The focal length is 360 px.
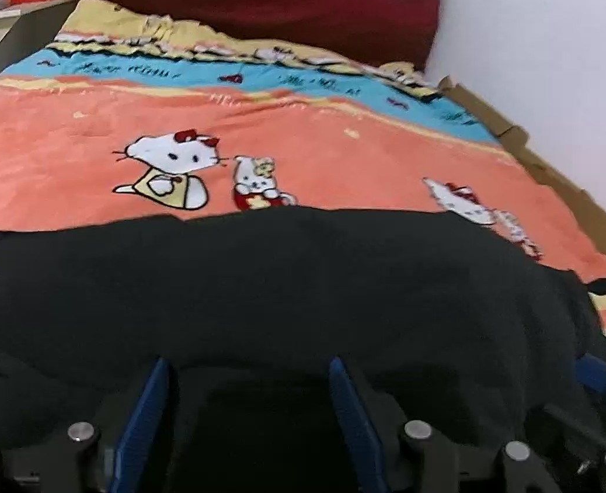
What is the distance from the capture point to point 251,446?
10.7 cm

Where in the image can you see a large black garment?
[254, 295]

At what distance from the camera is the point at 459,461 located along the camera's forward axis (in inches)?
2.68

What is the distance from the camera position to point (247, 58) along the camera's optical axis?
37.86 inches

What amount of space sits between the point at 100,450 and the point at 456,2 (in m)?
1.75

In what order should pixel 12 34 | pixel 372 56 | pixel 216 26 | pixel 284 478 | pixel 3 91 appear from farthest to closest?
1. pixel 372 56
2. pixel 216 26
3. pixel 12 34
4. pixel 3 91
5. pixel 284 478

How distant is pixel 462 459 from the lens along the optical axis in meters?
0.07

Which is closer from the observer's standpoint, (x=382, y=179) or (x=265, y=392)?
(x=265, y=392)

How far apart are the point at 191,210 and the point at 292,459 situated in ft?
1.09

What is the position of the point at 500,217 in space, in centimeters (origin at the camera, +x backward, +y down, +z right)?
(-65.1, -6.4, 40.6)

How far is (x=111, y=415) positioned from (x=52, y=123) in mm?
581

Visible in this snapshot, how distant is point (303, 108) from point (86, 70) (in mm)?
542

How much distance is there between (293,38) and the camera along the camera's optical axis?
121.8 cm

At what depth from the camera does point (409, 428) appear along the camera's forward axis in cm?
7.4

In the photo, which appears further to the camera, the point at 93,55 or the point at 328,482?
the point at 93,55

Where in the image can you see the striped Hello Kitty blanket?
(195,124)

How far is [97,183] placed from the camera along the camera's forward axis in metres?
0.36

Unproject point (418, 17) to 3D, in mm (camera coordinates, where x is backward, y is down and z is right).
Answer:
(-1259, -979, 534)

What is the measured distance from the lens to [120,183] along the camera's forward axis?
1.226 ft
